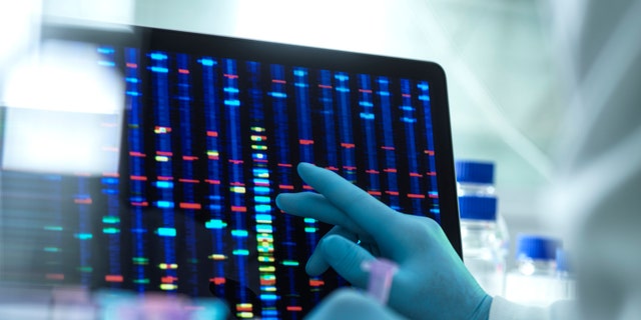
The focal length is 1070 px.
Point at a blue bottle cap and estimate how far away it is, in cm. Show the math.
Pixel: (537, 247)
Endpoints: (517, 246), (559, 247)
Size in the image = sqrt((559 - 517)^2 + (247 - 246)^2) = 42 px
Real size ≈ 4.8 cm
Distance = focal length * real size / size in the image = 1070 * 4.8 / 42 = 122.3 cm
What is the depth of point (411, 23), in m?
1.568
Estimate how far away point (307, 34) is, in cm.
147.2
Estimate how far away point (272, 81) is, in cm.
85.8
